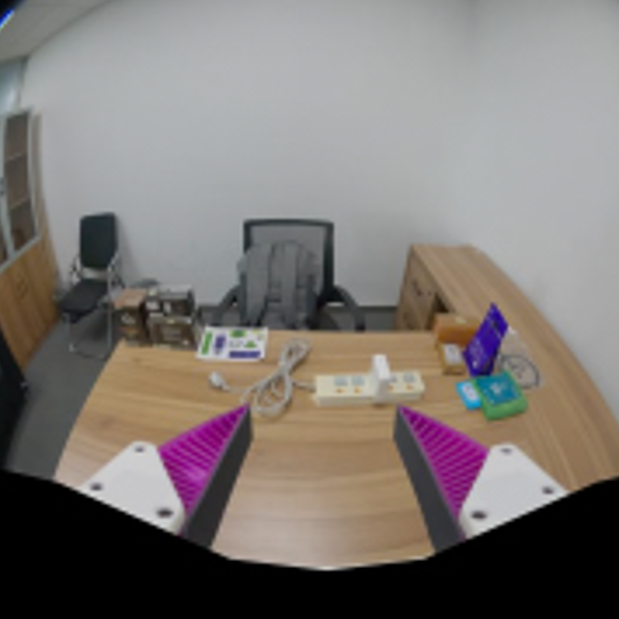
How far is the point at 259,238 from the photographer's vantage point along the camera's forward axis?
133.3cm

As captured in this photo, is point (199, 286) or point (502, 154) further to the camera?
point (199, 286)

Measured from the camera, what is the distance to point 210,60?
3.905ft

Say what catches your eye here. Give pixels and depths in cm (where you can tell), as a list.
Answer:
- wooden table (321,481): 52.6 cm
- teal box (495,398): 65.3 cm
- white power strip (352,384): 70.4 cm
- thin white cable (276,401)
- black office chair (325,252): 135.9 cm
- cabinet (5,193)

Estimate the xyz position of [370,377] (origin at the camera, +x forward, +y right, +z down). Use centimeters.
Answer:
(72.3, 14.7, 16.7)

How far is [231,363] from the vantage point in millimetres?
790

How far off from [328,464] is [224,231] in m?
1.598

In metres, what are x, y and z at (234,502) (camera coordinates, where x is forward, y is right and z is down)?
(0.474, -0.145, 0.364)

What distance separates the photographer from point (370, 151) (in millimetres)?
1574

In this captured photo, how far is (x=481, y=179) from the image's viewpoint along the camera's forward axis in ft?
4.731

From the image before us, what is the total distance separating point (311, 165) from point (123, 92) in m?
1.338

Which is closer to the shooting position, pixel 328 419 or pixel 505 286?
pixel 328 419

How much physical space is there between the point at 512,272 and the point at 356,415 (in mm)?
1151

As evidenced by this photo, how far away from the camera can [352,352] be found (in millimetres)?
843

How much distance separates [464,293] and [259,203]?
1.253 meters

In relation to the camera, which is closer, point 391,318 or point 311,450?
point 311,450

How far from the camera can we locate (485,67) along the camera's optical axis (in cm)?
111.2

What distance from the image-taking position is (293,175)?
1644mm
